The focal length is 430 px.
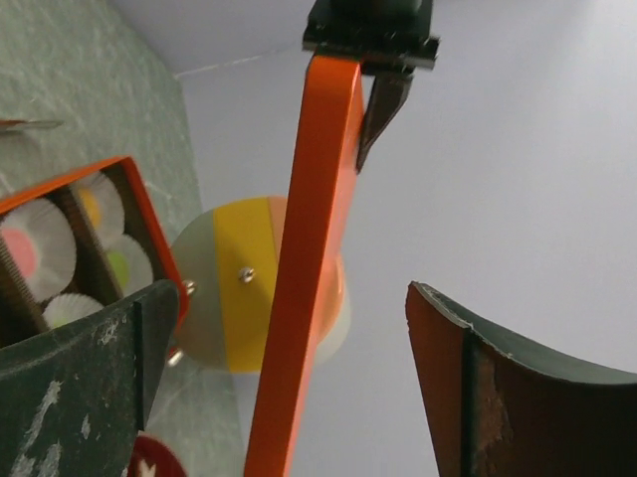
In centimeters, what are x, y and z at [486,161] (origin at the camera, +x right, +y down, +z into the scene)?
(30.8, -14.2, 80.0)

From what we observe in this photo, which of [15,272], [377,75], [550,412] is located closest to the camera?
[550,412]

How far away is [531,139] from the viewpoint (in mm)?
796

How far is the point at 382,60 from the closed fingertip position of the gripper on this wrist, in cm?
16.4

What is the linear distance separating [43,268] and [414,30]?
1.133 feet

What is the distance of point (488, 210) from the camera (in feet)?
2.583

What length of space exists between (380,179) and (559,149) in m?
0.326

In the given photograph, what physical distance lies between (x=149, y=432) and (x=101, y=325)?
0.465 m

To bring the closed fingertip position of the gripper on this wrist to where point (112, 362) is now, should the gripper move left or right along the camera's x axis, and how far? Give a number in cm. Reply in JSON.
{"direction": "left", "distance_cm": 3.8}

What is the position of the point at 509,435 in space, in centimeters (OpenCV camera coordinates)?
(3.3, 3.4, 7.5)

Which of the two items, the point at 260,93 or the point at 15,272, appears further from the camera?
the point at 260,93

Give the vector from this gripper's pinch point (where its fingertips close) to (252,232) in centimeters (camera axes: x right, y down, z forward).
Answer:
(-7.9, -2.7, 41.9)

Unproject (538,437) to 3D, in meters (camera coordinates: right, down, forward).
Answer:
(0.033, 0.030, 0.065)

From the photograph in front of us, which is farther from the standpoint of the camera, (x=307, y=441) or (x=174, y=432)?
(x=307, y=441)

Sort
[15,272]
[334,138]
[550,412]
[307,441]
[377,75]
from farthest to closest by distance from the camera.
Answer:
[307,441], [15,272], [377,75], [334,138], [550,412]

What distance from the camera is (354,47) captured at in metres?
0.251

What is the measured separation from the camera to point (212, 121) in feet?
2.871

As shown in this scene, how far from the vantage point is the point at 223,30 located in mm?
786

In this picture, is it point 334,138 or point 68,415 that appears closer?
point 68,415

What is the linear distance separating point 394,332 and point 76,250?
1.796 feet

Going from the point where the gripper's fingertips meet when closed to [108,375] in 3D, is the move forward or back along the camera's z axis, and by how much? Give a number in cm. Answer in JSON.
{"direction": "back", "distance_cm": 5.3}

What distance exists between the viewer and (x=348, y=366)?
777mm

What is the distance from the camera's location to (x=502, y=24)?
2.745 ft

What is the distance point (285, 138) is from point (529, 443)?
826 millimetres

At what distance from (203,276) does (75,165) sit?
0.198 metres

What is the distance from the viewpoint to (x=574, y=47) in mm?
812

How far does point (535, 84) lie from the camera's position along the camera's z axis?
0.810m
